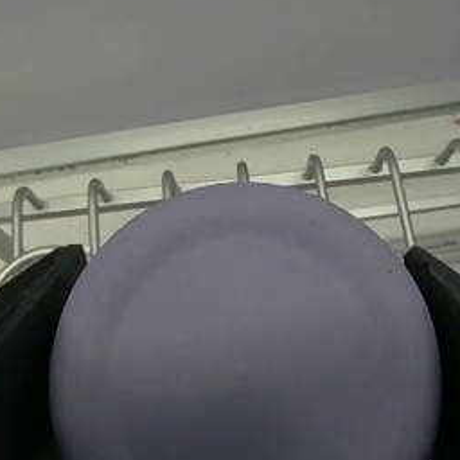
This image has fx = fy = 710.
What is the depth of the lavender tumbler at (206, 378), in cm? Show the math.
Physical span ≈ 6.0 cm
Edges: (51, 378), (441, 378)
Apparent span = 441 − 51 = 390 px
Distance = focal length × physical span ÷ apparent span = 710 × 6.0 ÷ 390 = 10.9 cm
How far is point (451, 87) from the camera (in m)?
0.56
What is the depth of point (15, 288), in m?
0.12
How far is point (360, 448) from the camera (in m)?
0.10
